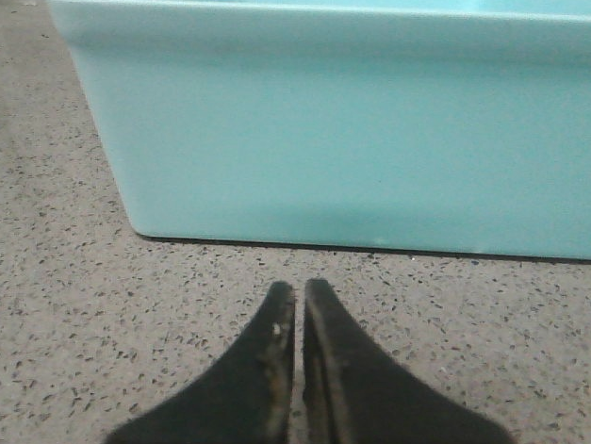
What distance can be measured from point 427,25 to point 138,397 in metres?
0.146

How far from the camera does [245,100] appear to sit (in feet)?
0.523

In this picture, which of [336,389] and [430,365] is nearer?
[336,389]

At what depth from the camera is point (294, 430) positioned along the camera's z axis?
144 millimetres

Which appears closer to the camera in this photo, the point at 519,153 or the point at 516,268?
the point at 519,153

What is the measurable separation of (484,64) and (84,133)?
0.244 m

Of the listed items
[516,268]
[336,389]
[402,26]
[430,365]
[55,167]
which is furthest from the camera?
[55,167]

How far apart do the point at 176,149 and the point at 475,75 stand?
0.108m

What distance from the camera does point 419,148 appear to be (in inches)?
6.58

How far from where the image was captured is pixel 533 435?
143mm

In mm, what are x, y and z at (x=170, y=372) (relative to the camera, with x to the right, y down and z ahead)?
(-42, 50, 158)

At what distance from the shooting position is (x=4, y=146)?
0.278 m

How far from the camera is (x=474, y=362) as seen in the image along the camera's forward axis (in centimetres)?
16.4

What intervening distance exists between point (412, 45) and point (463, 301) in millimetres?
100

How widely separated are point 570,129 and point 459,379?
93 millimetres

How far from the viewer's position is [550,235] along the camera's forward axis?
0.191 m

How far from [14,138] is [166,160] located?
0.167m

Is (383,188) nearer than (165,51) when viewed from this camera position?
No

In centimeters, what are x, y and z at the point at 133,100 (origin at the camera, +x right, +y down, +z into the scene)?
(-5.7, -4.3, 16.2)

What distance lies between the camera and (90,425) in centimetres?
14.3

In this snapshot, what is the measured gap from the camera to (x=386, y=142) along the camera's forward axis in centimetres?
16.6

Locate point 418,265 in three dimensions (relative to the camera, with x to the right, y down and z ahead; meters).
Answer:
(0.053, 0.019, 0.201)

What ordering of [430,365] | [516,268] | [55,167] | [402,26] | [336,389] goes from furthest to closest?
[55,167] > [516,268] > [430,365] > [402,26] > [336,389]
